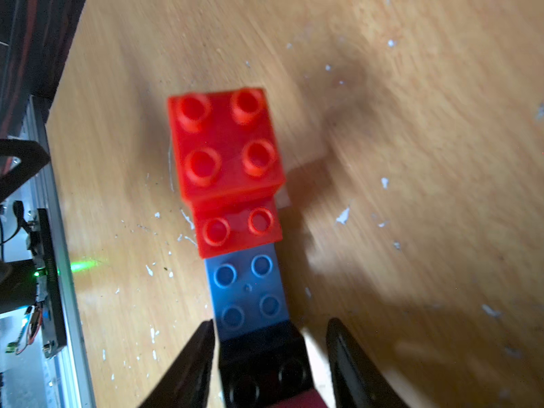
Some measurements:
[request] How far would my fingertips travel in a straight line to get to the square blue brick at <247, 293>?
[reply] Something like 1.8 cm.
